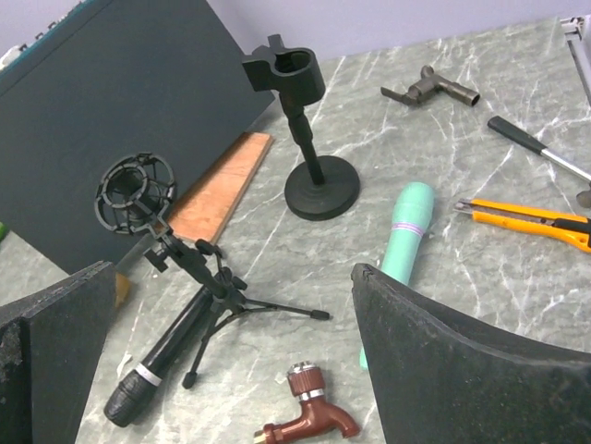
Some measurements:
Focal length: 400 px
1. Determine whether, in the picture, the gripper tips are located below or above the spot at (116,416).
Above.
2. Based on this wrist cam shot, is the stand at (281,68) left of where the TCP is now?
No.
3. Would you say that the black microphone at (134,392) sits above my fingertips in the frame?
No.
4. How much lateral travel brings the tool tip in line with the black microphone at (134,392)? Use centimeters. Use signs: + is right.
-13.0
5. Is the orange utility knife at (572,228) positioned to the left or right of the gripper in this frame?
right
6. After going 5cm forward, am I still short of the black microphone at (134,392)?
Yes.
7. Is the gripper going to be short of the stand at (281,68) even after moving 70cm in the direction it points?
No.
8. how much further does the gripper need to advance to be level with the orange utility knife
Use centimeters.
18.6
